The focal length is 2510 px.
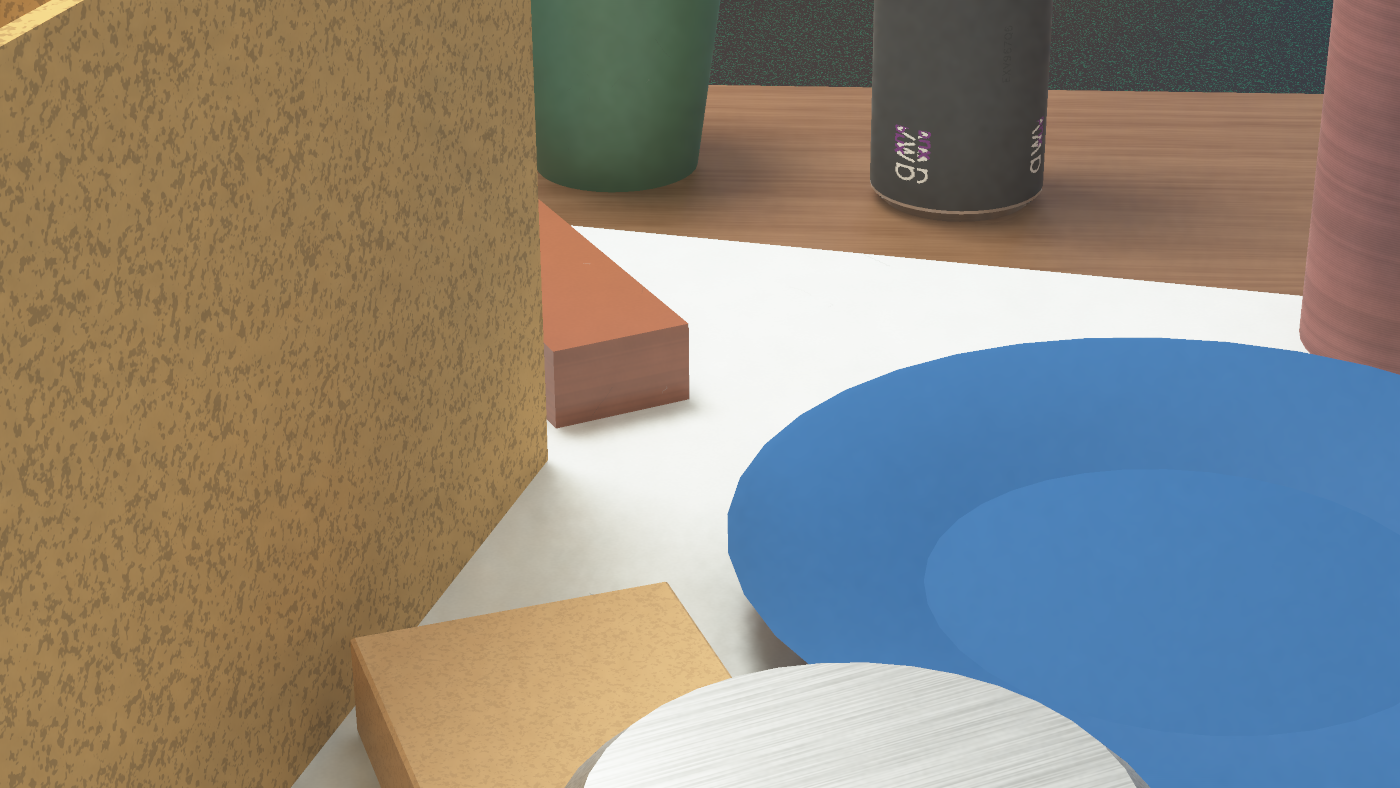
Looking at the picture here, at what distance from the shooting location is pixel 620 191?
78.1 centimetres

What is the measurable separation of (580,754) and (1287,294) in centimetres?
32.4

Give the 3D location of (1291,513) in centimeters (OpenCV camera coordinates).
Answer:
(13.6, 2.7, 57.8)

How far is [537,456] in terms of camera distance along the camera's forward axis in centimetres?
60.6

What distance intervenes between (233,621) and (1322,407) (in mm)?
281

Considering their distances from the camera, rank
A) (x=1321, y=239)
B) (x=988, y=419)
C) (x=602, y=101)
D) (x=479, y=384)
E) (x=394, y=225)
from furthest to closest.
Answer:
(x=602, y=101), (x=1321, y=239), (x=988, y=419), (x=479, y=384), (x=394, y=225)

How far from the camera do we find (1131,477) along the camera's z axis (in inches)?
23.39

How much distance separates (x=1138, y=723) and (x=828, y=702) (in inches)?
7.95

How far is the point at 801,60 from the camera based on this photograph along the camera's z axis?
10.773 ft

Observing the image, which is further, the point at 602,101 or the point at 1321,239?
the point at 602,101

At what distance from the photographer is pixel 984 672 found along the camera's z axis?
516 millimetres

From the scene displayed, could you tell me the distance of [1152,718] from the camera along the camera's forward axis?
0.501 metres

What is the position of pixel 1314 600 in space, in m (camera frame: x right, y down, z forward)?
(0.132, 0.045, 0.542)

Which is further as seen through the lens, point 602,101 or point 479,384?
point 602,101

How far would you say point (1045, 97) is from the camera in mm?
753

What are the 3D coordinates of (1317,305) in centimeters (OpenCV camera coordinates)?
(16.2, -2.3, 65.8)

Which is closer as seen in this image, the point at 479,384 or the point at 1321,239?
the point at 479,384

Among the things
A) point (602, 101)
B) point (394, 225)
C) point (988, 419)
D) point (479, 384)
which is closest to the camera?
point (394, 225)

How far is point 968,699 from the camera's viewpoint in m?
0.313

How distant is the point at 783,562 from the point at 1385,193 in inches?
7.81

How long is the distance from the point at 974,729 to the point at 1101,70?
300.5 cm

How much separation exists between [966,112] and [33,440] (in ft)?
1.342

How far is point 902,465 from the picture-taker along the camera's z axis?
585 mm
